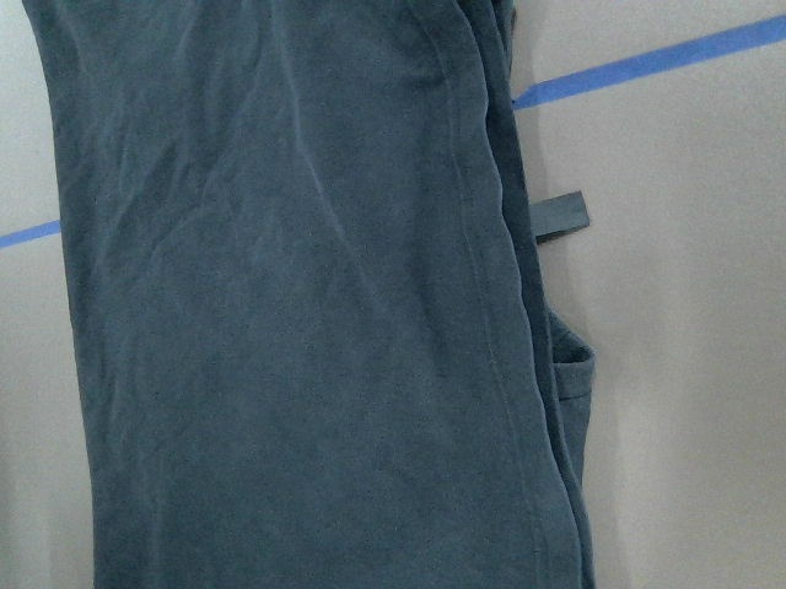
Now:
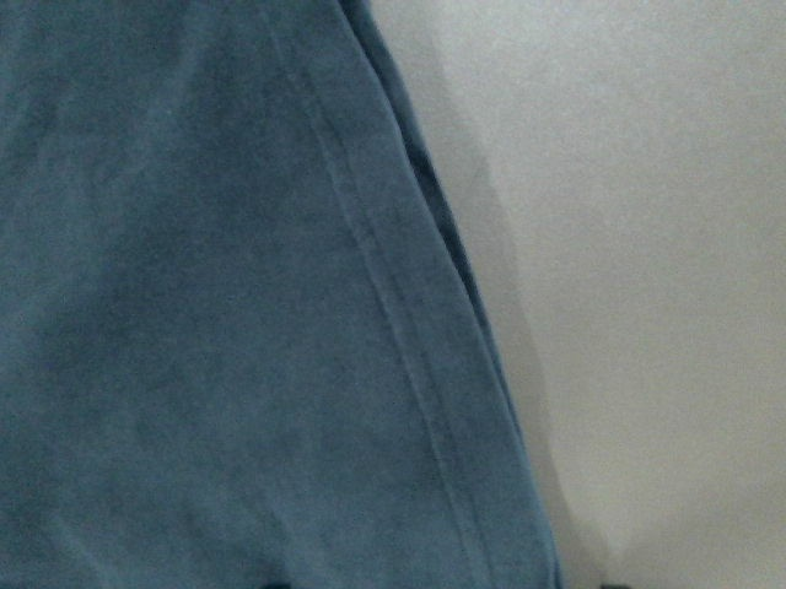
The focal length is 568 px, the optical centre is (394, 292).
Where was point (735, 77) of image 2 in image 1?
out of view
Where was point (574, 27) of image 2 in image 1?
[726, 536]
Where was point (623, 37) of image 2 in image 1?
[756, 555]
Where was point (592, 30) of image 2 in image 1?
[738, 543]
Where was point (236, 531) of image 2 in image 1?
out of view
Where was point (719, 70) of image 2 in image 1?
out of view
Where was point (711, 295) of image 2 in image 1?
out of view
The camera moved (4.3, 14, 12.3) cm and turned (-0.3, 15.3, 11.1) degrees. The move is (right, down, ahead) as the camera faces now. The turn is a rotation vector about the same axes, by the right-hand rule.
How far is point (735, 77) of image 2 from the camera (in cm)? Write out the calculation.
Match in image 1: out of view, so can't triangulate
Depth ≈ 12.9 cm
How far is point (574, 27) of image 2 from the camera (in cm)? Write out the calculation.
Match in image 1: (726, 536)
Lens distortion: small
With the camera's turn undone = (726, 536) rotated by (0.3, -15.3, -11.1) degrees = (581, 458)
Shift in y = 458 - 27 = 431 px
Pixels from centre = 458 - 292 = 166 px
Depth = (focal length * move down - pixels from centre * move ahead) / shift = (568 * 14 - 166 * 12.3) / 431 = (7952 - 2041.8) / 431 = 5910.2 / 431 = 13.7 cm
